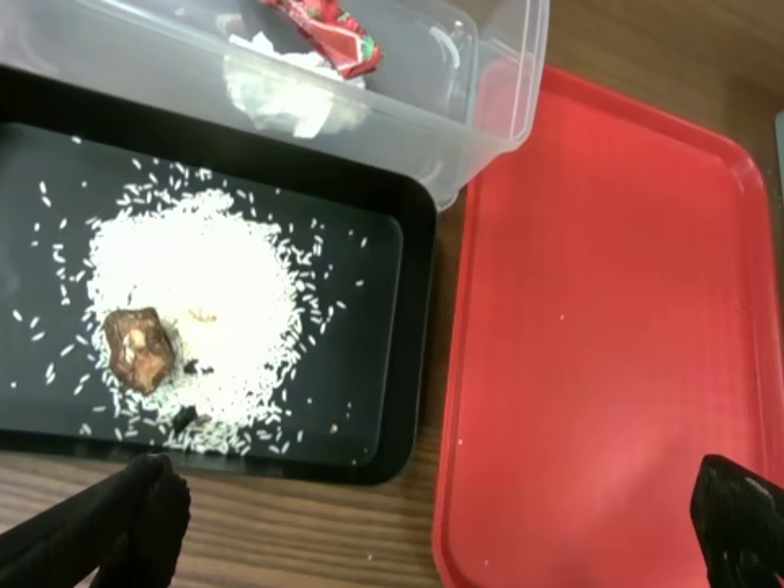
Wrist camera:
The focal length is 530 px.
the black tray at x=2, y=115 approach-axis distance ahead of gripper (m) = 0.233
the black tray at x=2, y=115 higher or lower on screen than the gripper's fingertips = higher
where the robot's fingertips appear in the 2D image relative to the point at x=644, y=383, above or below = below
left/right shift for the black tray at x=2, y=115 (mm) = left 242
